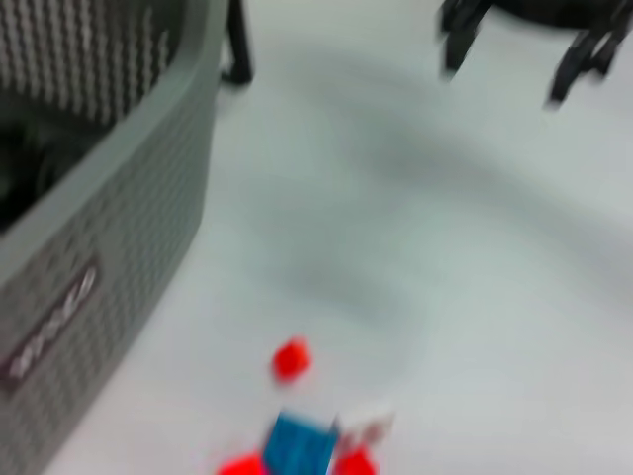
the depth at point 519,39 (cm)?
65.8 centimetres
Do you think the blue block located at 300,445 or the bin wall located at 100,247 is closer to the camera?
the bin wall
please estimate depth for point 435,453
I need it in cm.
32.0 centimetres
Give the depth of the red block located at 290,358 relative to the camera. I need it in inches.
12.8 inches
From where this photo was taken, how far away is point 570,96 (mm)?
594 millimetres
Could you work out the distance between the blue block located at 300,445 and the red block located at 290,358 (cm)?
4.7 centimetres
